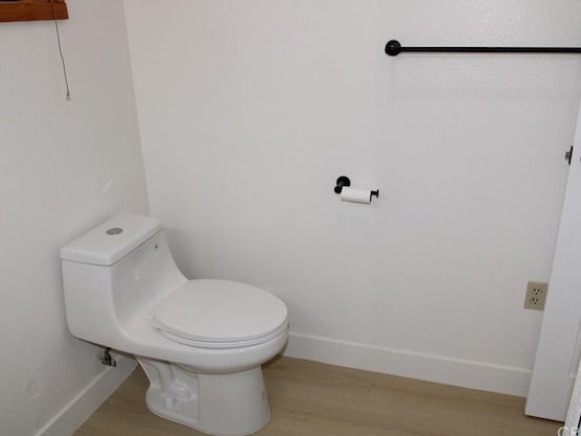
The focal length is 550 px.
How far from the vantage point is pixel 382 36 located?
1864 mm

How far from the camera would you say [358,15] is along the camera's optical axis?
186 cm

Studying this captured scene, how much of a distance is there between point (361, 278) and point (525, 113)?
2.84 feet

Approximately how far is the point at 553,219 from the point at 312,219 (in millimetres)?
875

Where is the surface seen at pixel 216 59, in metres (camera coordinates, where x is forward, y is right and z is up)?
(2.07, -0.28, 0.60)

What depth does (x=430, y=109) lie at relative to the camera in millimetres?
1900

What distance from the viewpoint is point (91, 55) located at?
1.95m

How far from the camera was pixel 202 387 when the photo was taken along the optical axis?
2.00m

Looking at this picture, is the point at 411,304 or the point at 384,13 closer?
the point at 384,13

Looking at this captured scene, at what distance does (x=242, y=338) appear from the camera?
1808mm

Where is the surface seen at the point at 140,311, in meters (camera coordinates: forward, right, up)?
(2.01, -0.55, -0.34)

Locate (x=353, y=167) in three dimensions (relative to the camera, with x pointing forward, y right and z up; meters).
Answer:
(2.05, 0.24, 0.19)

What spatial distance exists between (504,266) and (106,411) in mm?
1614

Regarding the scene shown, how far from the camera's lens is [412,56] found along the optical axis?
1.86 metres

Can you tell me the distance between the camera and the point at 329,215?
2154mm

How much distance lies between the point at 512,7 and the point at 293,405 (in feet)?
5.30

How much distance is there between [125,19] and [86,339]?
120 centimetres

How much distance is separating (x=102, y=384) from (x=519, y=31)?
1977 mm

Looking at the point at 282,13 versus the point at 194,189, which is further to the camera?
the point at 194,189

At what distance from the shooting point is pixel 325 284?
226cm
